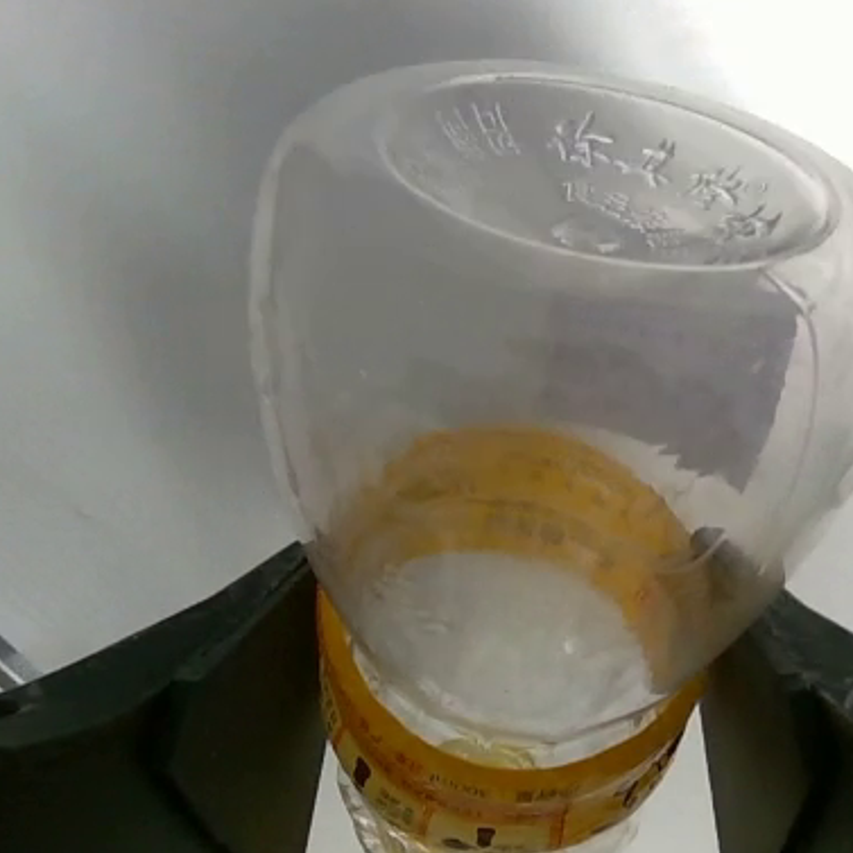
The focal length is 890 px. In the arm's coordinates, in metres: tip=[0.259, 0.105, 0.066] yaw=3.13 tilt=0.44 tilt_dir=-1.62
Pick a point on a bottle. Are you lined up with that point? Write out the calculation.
Bottle: pixel (584, 322)
Where the gripper would land: (518, 554)
Error right in the image: about 0.014 m
Error up in the image: about 0.024 m
Image right, in the arm's axes = (cos(yaw), sin(yaw)) = (cos(3.13), sin(3.13)) = (-1.000, 0.012)
Image up, in the arm's axes = (-sin(yaw), cos(yaw)) = (-0.012, -1.000)
Move = error right * image right + error up * image up = 0.014 * (-1.000, 0.012) + 0.024 * (-0.012, -1.000) = (-0.014, -0.024) m
New position = tip + move = (0.259, 0.105) + (-0.014, -0.024) = (0.245, 0.081) m
Length of the move = sqrt((-0.014)^2 + (-0.024)^2) = 0.028 m
Lined up (within 0.02 m)? 0.028 >= 0.02, so no
